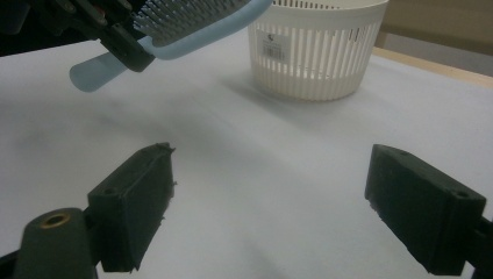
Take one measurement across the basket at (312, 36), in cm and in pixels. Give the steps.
Actual size ≈ 13.9 cm
Opposite edges: (250, 50), (371, 50)
Size in pixels = 371 - 250 = 121 px
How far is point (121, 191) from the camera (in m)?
0.063
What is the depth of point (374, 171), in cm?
9.6
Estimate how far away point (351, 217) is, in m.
0.185
